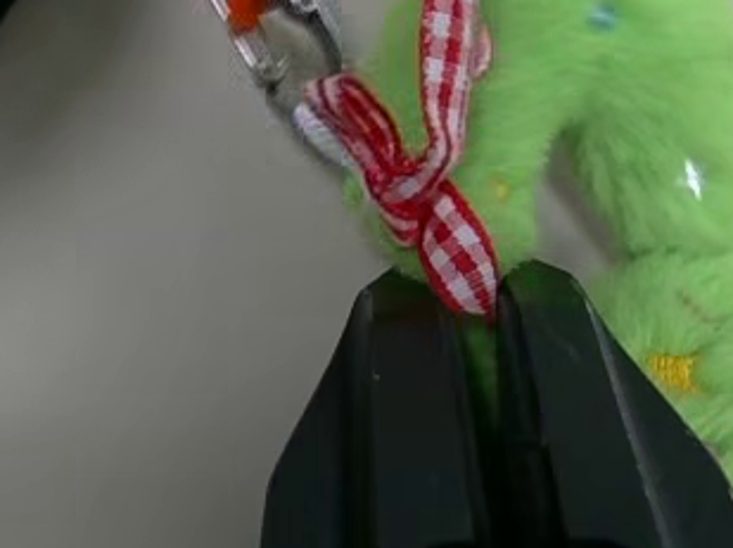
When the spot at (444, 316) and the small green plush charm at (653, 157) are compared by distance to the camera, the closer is the spot at (444, 316).
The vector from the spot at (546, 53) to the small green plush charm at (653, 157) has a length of 2 centimetres.
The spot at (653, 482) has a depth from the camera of 7 centimetres.
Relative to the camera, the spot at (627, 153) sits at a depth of 10 centimetres.
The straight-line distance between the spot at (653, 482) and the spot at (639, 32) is 5 centimetres.
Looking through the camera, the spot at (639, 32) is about 10 centimetres away.
